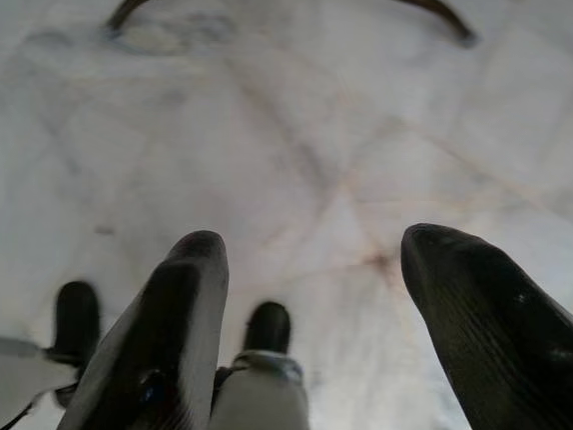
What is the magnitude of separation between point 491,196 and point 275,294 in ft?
1.267

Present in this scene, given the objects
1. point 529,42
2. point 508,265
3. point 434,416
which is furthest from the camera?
point 529,42

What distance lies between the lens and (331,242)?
2.155ft

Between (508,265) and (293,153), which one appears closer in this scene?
(508,265)

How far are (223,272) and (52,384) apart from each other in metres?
0.475

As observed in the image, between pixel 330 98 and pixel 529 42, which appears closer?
pixel 330 98

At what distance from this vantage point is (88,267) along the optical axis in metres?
0.662

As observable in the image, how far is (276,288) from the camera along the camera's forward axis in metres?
0.648

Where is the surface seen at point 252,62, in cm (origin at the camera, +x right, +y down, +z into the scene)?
(-6.2, -27.3, 72.4)

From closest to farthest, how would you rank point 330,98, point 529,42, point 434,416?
point 434,416 → point 330,98 → point 529,42

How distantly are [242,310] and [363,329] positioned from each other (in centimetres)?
19.4

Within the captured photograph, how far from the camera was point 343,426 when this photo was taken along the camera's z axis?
620 millimetres

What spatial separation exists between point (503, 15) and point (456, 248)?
926 mm

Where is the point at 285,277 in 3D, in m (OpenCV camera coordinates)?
(-0.003, 0.101, 0.650)

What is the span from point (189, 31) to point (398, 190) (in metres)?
0.478

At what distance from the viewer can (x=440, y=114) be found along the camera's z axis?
69.3cm

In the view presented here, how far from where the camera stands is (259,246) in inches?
25.94

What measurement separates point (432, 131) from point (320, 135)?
0.615 ft

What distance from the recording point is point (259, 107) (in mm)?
701

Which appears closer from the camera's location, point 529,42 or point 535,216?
point 535,216

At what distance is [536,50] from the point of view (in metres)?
0.801

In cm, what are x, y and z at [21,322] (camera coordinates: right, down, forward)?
(-44.0, 17.8, 65.5)

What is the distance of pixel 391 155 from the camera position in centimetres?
67.6
